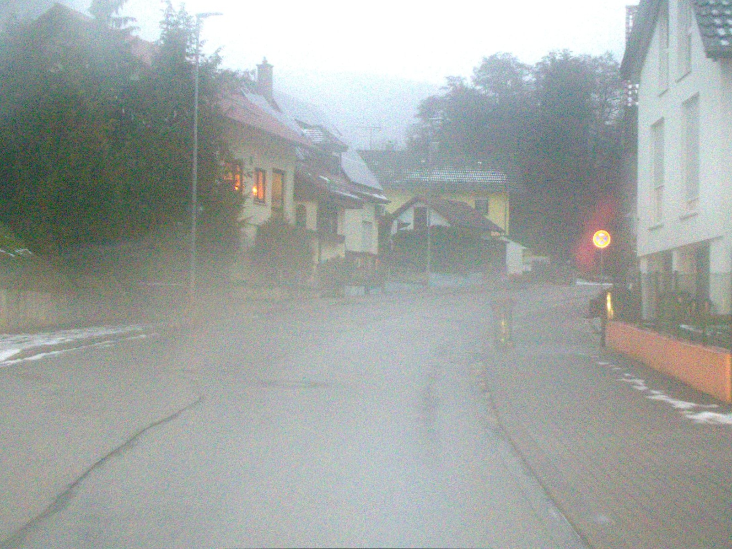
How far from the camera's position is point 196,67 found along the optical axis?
1810 inches

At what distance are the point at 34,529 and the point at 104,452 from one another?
10.7 ft

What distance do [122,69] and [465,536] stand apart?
119 feet

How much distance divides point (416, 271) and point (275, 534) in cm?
6578

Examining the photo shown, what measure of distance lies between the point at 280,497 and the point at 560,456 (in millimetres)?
2878

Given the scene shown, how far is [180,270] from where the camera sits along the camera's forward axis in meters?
43.9

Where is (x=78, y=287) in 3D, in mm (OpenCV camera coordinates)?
(-5662, 267, 30825)

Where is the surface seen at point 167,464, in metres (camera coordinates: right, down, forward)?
(-1.42, 1.35, 11.18)

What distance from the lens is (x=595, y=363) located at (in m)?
22.7

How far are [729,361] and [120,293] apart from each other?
20737mm

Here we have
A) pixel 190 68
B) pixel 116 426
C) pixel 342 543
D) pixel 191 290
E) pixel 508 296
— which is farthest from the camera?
pixel 190 68

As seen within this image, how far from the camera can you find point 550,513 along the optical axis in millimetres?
9502

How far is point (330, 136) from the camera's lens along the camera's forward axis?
6885 centimetres

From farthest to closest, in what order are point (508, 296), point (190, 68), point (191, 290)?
point (190, 68)
point (191, 290)
point (508, 296)

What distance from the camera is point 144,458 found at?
11.4 m

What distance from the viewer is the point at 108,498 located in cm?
1001

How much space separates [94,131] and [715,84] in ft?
42.0

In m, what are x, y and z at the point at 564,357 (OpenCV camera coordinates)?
(3.05, 1.27, 24.11)

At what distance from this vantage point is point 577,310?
56634 millimetres

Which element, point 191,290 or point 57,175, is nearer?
point 57,175

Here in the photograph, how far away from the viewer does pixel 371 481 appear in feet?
35.4

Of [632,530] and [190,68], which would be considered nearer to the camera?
[632,530]

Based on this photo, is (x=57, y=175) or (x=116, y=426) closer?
(x=116, y=426)
